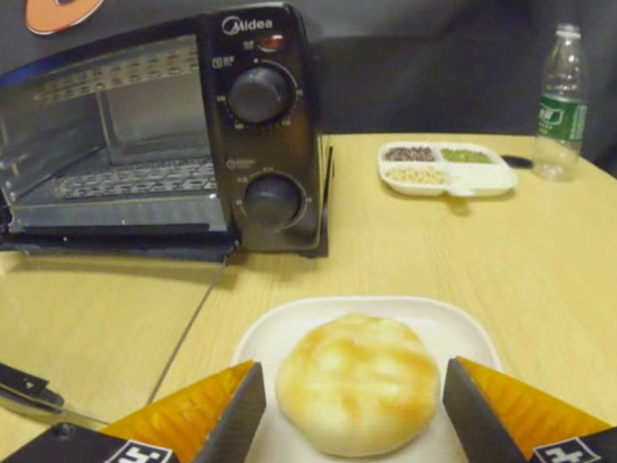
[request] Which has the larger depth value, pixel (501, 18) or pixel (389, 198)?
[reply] pixel (501, 18)
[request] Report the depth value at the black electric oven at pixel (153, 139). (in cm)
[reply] 40.2 cm
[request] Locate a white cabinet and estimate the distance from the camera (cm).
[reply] not in the image
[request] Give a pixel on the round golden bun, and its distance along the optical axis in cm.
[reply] (356, 384), 12.8 cm
